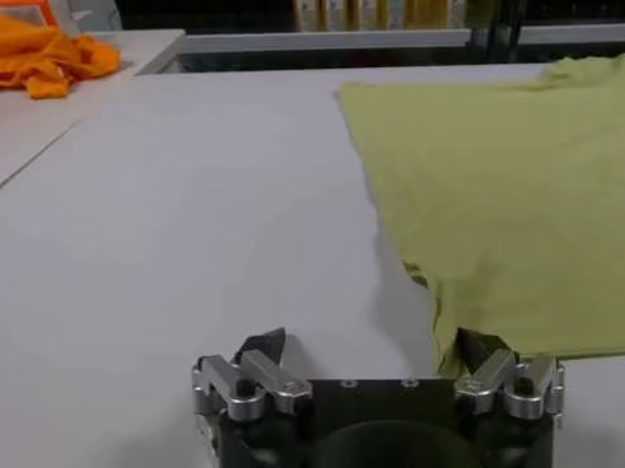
From where the camera stands, is the spot at pixel x=14, y=373 or the spot at pixel x=399, y=144 closer?
Answer: spot at pixel x=14, y=373
How far into the scene is the spot at pixel x=383, y=46, counting from the camera in m?
Answer: 1.025
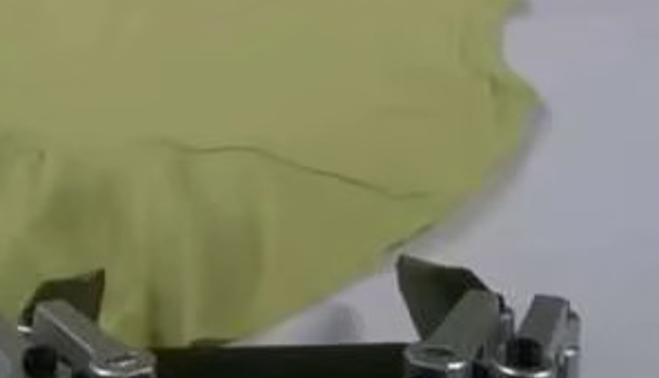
From where the camera stands, is the spot at pixel x=263, y=161 or the spot at pixel x=154, y=343 closer?
Answer: spot at pixel x=154, y=343
How far into the scene is the spot at pixel x=479, y=221, counting from the camera in m?
Answer: 0.309
